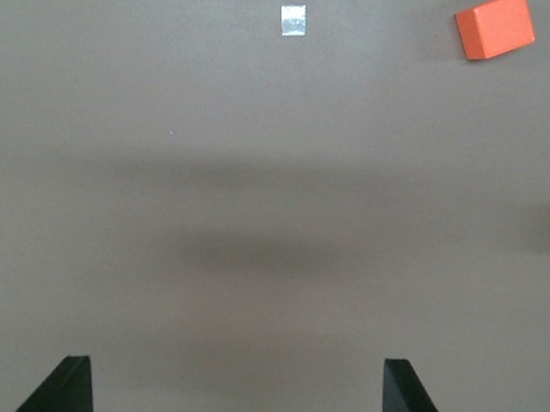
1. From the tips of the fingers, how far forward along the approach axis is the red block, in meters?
0.313 m
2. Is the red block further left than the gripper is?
nope
